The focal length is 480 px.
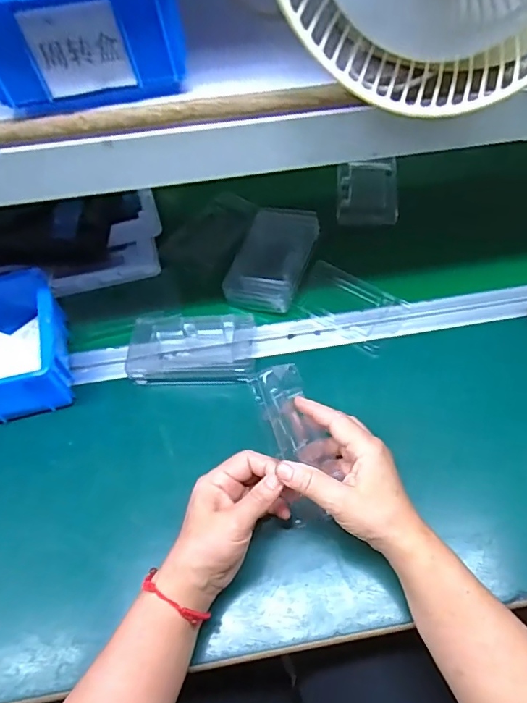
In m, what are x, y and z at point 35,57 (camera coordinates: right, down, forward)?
(-0.127, -0.159, 0.352)

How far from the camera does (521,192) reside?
90.3 cm

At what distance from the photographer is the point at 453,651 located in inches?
12.00

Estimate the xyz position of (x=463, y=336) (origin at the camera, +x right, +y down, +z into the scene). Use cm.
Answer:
(22.2, -1.1, 51.9)

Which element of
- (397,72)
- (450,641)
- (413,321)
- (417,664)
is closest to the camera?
(450,641)

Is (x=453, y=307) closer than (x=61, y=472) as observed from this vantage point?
No

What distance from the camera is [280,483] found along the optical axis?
365mm

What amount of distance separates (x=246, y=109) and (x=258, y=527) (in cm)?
32.5

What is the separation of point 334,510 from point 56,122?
1.047 ft

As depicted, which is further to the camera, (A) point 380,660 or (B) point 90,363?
(B) point 90,363

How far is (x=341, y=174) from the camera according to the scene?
671 mm

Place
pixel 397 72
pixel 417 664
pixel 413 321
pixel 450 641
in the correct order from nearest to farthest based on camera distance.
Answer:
pixel 450 641 → pixel 397 72 → pixel 417 664 → pixel 413 321

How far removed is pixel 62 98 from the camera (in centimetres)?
37.2

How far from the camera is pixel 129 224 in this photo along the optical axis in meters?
0.632

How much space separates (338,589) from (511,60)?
15.68 inches

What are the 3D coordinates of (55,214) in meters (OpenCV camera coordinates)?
(-0.226, -0.136, 0.632)

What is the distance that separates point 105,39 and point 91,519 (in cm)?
35.1

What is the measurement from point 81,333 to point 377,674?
491mm

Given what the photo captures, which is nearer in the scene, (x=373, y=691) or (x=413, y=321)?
(x=373, y=691)

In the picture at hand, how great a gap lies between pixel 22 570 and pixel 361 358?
1.264 feet

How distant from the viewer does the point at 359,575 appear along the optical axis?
38.1 cm

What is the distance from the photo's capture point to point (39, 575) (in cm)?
42.4

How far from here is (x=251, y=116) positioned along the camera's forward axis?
39.1cm
